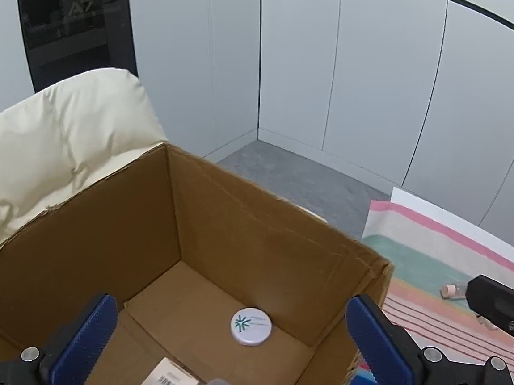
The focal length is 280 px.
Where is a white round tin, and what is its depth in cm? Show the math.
Location: (251, 327)
Edge pixels: (229, 327), (272, 327)
Size in pixels = 272 - 229 = 43 px
Physical size: about 5.8 cm
Depth = focal length * physical size / size in pixels = 280 * 5.8 / 43 = 37.8 cm
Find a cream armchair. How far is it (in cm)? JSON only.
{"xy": [9, 183], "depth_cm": 32.1}
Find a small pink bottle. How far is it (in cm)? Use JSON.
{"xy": [452, 289], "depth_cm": 32.0}
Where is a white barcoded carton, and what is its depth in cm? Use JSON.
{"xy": [169, 382], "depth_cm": 26.3}
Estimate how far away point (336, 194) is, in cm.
125.0
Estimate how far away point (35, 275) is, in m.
0.228
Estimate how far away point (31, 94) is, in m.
0.590
